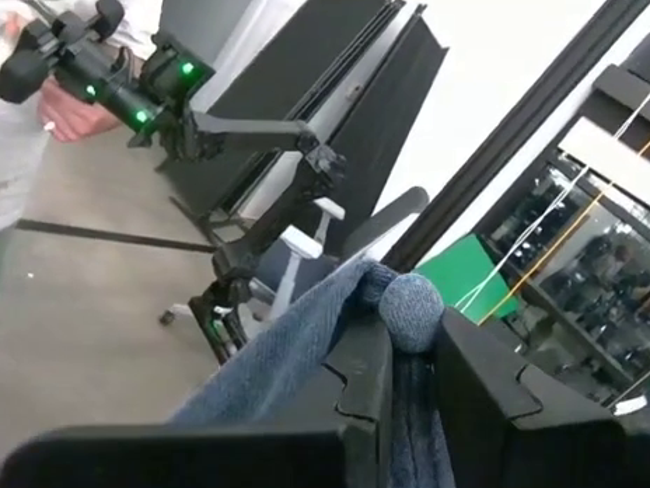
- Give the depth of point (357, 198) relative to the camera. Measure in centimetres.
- about 324.7 centimetres
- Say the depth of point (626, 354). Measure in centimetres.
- about 328.2 centimetres
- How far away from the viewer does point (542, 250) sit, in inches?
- about 145.0 inches
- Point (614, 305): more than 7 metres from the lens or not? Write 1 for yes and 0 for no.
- 0
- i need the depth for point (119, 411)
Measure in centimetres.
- about 166.3 centimetres
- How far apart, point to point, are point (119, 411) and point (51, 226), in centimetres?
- about 102.1 centimetres
